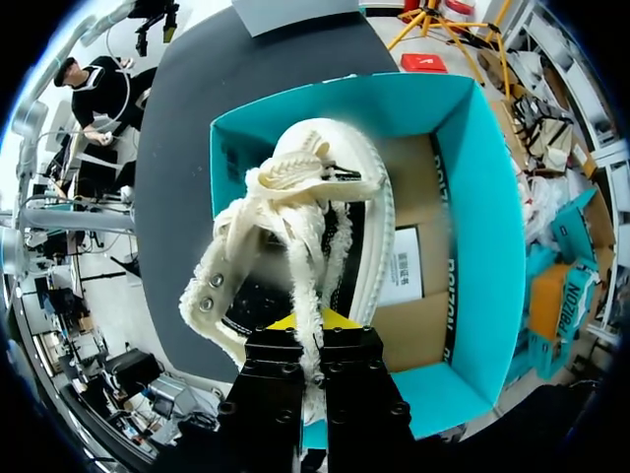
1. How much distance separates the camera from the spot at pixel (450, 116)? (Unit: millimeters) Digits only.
198
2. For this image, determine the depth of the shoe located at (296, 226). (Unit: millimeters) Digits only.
98
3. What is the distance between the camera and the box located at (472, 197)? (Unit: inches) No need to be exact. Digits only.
8
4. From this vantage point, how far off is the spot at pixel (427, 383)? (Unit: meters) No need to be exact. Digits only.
0.22
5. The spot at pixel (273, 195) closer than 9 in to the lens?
yes
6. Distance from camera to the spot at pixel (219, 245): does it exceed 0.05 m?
yes
